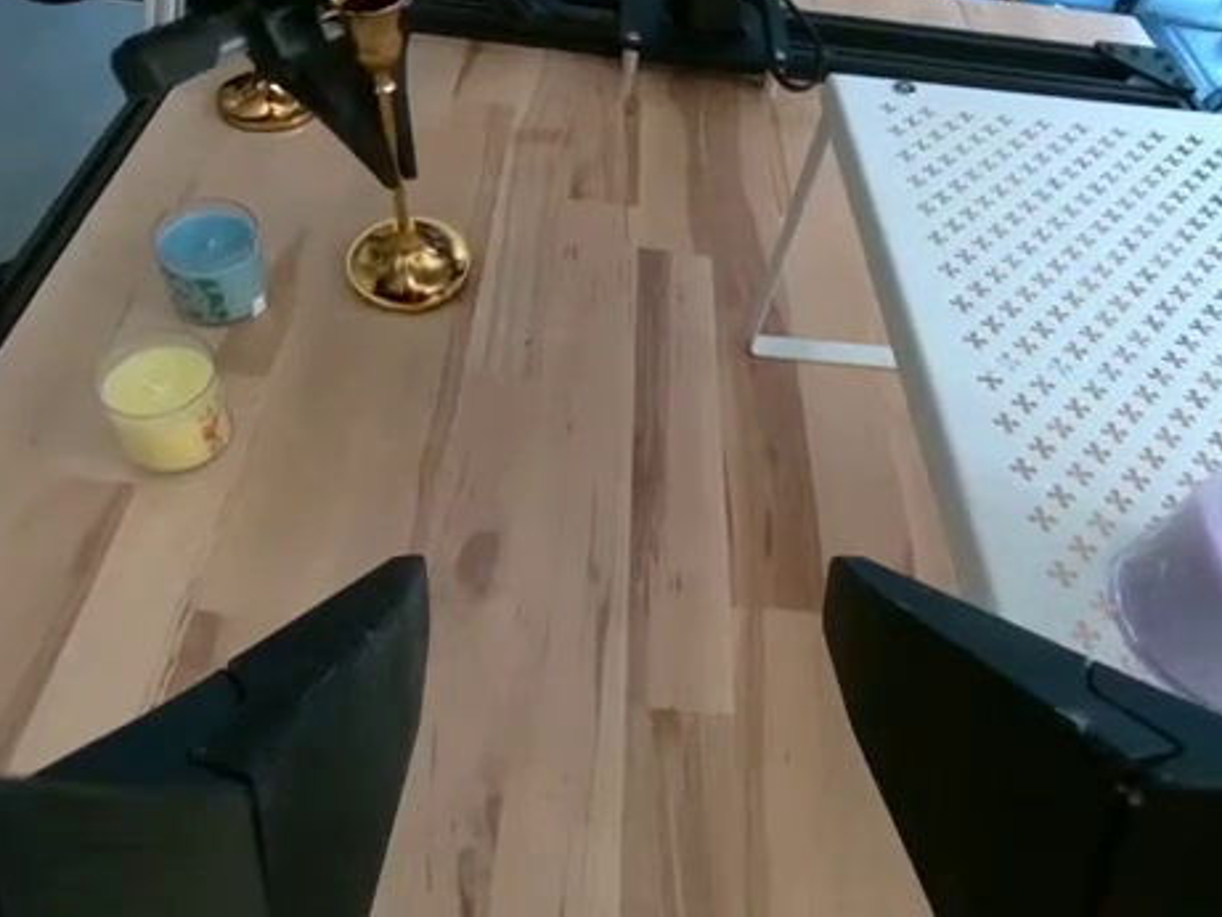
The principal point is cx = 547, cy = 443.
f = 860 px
Output the position of the small blue candle relative to the camera: x, y, z in millimeters, axes x right, y down, z forward. (-180, -106, 434)
